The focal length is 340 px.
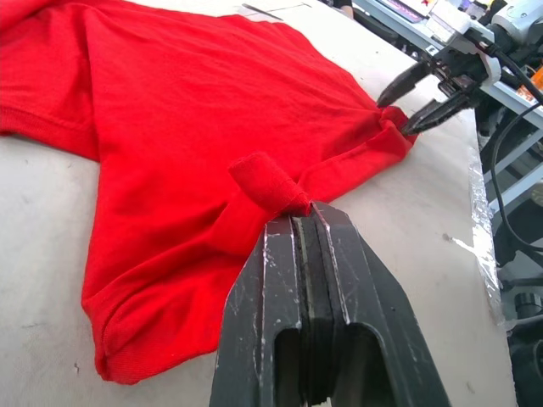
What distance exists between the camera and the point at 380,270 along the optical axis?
66 millimetres

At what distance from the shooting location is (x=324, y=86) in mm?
384

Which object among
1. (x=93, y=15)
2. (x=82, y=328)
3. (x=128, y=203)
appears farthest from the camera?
(x=93, y=15)

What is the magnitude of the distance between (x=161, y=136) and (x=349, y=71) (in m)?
0.342

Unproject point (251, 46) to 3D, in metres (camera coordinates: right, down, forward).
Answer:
(-0.023, -0.178, 0.380)

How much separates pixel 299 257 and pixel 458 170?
37.6cm

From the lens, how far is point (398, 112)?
1.234 ft

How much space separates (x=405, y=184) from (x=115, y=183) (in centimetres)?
24.5

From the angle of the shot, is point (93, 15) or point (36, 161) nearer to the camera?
point (36, 161)

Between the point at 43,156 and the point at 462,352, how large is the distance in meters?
0.260

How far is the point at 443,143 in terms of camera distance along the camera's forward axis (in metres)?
0.419

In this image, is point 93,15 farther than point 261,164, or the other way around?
point 93,15

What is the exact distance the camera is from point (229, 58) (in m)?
0.338

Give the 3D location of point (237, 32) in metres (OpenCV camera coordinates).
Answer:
(-0.040, -0.196, 0.385)

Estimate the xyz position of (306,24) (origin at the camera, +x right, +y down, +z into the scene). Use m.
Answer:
(0.059, -0.298, 0.556)

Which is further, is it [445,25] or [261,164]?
[445,25]

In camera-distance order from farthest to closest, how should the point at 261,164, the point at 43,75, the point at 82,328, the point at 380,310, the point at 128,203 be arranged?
1. the point at 43,75
2. the point at 128,203
3. the point at 82,328
4. the point at 261,164
5. the point at 380,310

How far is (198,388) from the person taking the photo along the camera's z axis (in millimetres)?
128

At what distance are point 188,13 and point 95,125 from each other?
0.238 metres

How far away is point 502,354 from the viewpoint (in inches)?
7.98

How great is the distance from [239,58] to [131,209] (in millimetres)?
236

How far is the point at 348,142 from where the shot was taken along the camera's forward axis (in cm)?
31.6

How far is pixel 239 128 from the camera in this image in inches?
10.25
